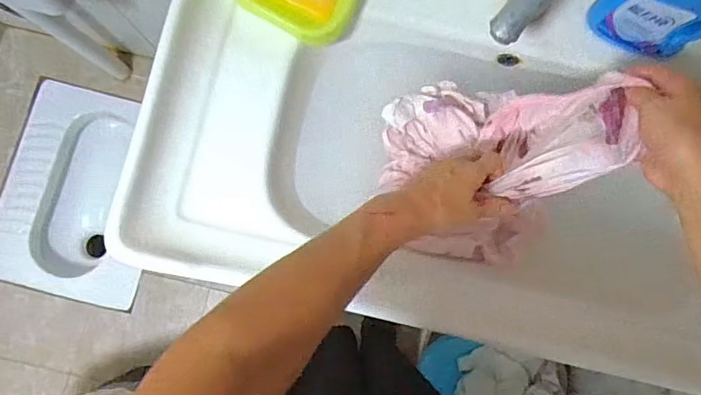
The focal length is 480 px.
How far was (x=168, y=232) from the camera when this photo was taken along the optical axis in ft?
1.810

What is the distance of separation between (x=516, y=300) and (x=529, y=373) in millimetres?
655

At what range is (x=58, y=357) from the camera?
1397 mm

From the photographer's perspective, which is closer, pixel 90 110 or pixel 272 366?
pixel 272 366

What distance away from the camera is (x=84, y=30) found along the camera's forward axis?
4.135ft

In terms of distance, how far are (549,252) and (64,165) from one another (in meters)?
1.434

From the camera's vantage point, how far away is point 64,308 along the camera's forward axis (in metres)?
1.412

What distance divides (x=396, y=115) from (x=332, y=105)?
9.1cm

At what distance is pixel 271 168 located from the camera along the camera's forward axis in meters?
0.584

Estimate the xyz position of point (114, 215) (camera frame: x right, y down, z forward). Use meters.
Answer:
(-0.248, 0.019, 0.520)

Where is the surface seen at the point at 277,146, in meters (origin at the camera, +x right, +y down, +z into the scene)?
(-0.089, -0.062, 0.593)

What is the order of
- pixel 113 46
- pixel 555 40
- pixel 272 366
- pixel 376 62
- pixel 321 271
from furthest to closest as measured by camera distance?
pixel 113 46 > pixel 376 62 > pixel 555 40 > pixel 321 271 > pixel 272 366

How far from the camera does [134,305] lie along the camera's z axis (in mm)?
1378

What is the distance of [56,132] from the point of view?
1465 mm

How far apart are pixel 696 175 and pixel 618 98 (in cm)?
11.1

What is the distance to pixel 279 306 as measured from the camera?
0.322 m

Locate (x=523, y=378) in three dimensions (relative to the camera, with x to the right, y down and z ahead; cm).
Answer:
(41.2, 43.0, 114.4)

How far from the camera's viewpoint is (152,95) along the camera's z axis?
54.8cm

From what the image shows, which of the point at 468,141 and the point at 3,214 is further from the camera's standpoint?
the point at 3,214

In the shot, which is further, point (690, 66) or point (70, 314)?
point (70, 314)

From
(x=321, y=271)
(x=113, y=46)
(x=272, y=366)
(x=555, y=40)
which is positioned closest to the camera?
(x=272, y=366)

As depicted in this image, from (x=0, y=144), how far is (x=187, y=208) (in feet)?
3.949

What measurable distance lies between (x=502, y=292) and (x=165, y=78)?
475 millimetres
